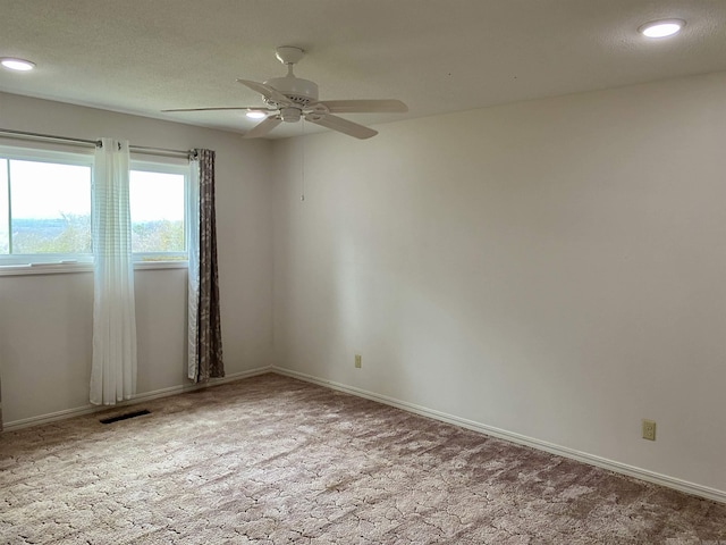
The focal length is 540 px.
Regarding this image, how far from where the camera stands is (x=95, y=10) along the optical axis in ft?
7.50

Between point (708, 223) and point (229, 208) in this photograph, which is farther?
point (229, 208)

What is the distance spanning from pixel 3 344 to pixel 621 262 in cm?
421

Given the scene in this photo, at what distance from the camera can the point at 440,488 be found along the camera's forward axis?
305 cm

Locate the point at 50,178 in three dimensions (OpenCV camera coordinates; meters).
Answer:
(-2.36, -0.71, 4.07)

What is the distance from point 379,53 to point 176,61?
1127mm

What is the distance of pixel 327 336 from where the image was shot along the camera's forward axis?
5145mm

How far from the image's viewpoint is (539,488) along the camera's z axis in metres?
3.08

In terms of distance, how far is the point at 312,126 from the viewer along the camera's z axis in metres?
4.75

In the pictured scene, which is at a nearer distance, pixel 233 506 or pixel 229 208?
pixel 233 506

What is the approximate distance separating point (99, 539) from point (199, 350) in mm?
2433

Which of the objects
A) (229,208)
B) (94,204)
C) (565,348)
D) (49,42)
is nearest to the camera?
(49,42)

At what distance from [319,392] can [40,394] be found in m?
2.23

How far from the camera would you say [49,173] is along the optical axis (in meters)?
4.06

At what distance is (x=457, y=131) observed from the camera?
405 centimetres

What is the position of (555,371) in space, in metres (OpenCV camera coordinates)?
(1.29, 0.67, 3.60)

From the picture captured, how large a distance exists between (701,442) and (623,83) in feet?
6.95

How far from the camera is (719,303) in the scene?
2.97 metres

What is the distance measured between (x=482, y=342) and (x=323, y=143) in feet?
7.78

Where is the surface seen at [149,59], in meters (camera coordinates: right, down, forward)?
(-1.17, -1.16, 2.93)

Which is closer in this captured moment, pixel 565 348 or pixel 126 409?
pixel 565 348

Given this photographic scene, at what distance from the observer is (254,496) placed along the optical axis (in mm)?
2963

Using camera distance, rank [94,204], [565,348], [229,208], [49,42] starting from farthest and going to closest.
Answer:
1. [229,208]
2. [94,204]
3. [565,348]
4. [49,42]
